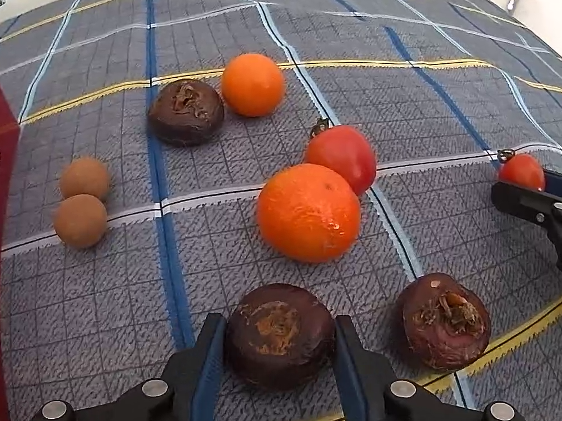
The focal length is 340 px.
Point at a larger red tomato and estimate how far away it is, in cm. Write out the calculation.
Position in the image: (343, 157)
Edge pixels: (313, 135), (376, 173)
Span in pixels = √((376 − 313)² + (173 − 135)²) = 74 px
Real span ≈ 3.4 cm
Distance from the camera = focal length × real span / span in pixels = 340 × 3.4 / 74 = 15.6 cm
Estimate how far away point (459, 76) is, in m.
0.25
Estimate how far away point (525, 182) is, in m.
0.15
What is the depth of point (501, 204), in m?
0.16
